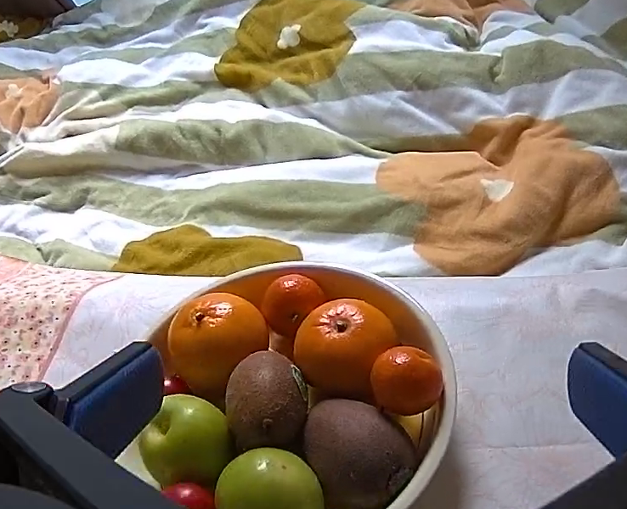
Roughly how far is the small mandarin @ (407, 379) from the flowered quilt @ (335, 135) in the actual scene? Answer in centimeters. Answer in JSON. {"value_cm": 58.9}
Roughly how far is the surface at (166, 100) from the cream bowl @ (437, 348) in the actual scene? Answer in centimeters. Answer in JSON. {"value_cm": 81.1}
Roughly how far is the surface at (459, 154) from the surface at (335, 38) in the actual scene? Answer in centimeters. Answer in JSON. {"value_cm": 31.0}
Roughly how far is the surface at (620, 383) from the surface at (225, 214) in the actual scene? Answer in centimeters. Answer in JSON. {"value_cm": 72.9}
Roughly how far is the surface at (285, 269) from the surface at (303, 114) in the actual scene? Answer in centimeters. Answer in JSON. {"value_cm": 53.3}
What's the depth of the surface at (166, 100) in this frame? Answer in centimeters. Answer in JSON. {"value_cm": 102.4}
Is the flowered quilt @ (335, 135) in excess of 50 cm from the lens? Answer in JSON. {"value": true}
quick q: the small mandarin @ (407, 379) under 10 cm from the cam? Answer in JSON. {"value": false}
